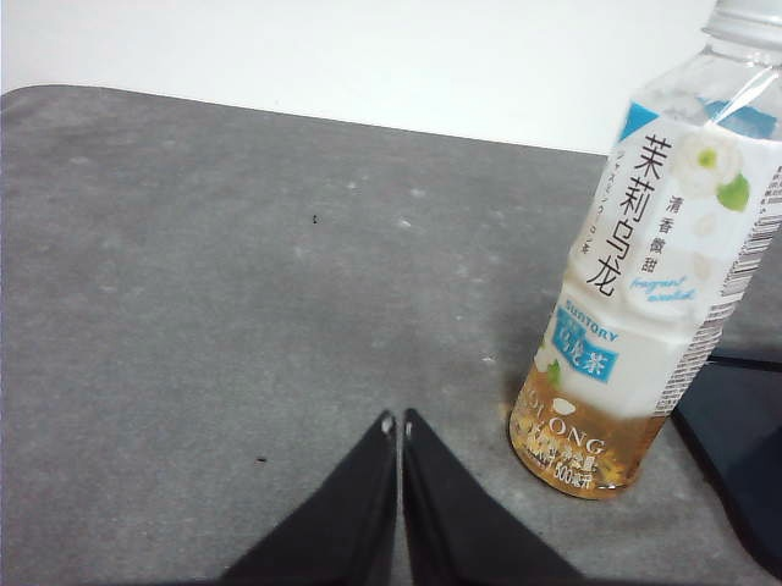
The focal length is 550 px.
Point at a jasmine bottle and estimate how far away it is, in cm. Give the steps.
Pixel: (648, 270)
Edges: (588, 213), (751, 279)
Size in pixels = √((751 − 588)² + (279 − 213)²) = 176 px
Real size ≈ 5.9 cm
Depth = focal length × real size / size in pixels = 550 × 5.9 / 176 = 18.4 cm
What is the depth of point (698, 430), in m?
0.301
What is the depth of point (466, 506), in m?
0.081
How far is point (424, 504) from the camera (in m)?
0.084
